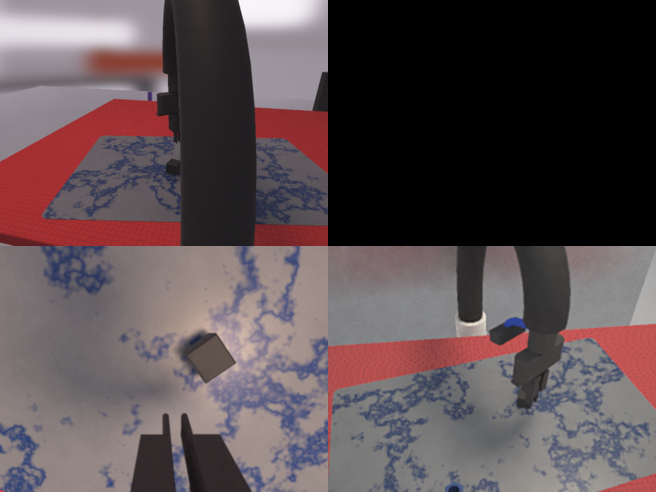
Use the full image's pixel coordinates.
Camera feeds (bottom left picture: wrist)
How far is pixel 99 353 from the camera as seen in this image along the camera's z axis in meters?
0.196

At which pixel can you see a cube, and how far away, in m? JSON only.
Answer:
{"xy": [209, 357], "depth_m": 0.165}

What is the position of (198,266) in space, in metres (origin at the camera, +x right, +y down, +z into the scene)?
(0.031, -0.094, 0.181)

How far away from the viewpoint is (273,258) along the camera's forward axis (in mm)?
179

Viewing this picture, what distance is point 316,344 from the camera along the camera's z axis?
0.193 m

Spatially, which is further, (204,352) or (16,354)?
(16,354)

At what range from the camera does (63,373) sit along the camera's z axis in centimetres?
20.0

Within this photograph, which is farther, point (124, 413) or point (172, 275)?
point (124, 413)

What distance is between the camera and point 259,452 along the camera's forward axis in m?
0.214

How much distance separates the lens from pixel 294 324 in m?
0.190

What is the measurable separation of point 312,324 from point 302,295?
0.099 feet

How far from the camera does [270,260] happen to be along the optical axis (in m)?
0.180

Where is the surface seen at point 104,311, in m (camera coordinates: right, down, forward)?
(-0.056, -0.055, 0.189)

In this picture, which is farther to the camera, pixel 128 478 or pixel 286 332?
pixel 128 478

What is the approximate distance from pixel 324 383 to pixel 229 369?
0.098 meters

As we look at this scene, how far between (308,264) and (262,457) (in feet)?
0.643

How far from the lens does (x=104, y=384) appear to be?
202 mm

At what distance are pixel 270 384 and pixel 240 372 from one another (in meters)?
0.034
